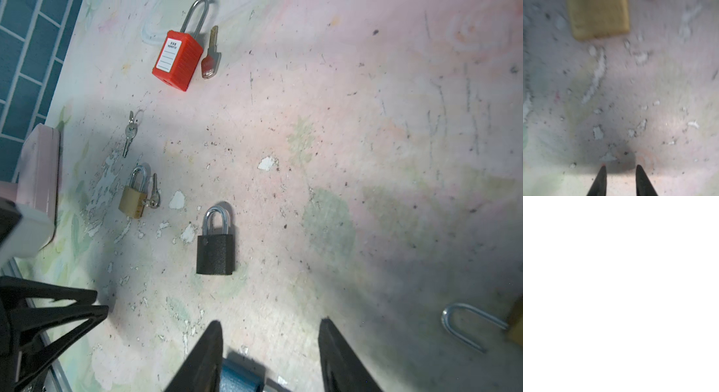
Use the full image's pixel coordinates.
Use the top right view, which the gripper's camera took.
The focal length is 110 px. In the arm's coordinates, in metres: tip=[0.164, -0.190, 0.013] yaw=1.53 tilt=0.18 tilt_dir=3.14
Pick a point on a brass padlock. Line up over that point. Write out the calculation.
Brass padlock: pixel (600, 18)
Where the gripper would land: (619, 163)
Error right in the image ≈ -0.010 m
Error up in the image ≈ 0.103 m
Image right, in the arm's axes = (cos(yaw), sin(yaw)) = (cos(1.53), sin(1.53)) = (0.041, 0.999)
Image up, in the arm's axes = (-sin(yaw), cos(yaw)) = (-0.999, 0.041)
Move = error right × image right + error up × image up = -0.010 × (0.041, 0.999) + 0.103 × (-0.999, 0.041) = (-0.103, -0.006) m
Goal = tip + move = (0.164, -0.190) + (-0.103, -0.006) = (0.061, -0.196) m
Distance to move = √((-0.103)² + (-0.006)²) = 0.103 m
Lined up already (within 0.02 m)? 0.103 ≥ 0.02, so no
